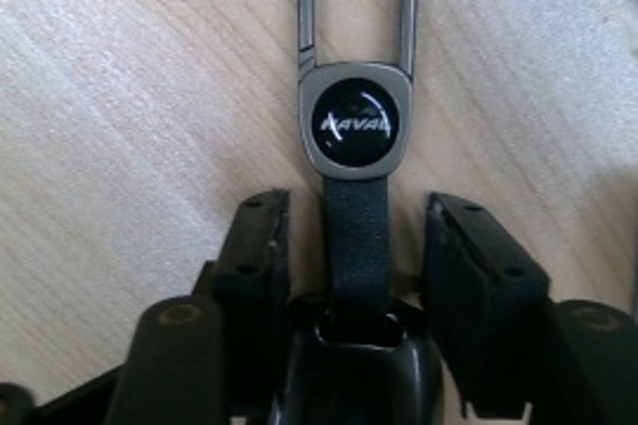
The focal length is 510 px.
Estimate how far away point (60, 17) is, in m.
0.095
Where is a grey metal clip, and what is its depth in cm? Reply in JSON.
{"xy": [355, 5], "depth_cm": 9.4}
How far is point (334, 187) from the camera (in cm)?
8.3
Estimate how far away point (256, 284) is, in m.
0.070
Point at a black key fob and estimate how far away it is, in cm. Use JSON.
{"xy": [353, 407], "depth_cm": 8.5}
